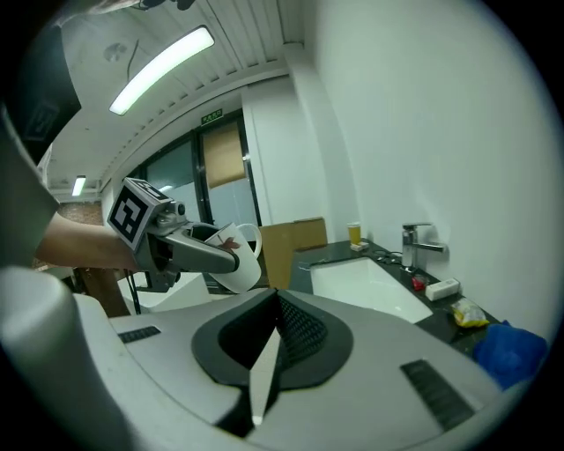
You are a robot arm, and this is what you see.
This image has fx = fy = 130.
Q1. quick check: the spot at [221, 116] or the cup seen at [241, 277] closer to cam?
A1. The cup seen at [241, 277] is closer.

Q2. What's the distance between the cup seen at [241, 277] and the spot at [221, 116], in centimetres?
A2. That's roughly 191.1 centimetres.

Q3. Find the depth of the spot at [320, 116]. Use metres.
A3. I'd say 0.792 metres.

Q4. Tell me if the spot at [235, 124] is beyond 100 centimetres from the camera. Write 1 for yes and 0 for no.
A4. 1

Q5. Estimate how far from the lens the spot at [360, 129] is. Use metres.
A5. About 0.552 metres.

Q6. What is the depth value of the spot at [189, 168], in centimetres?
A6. It's about 176.3 centimetres away.

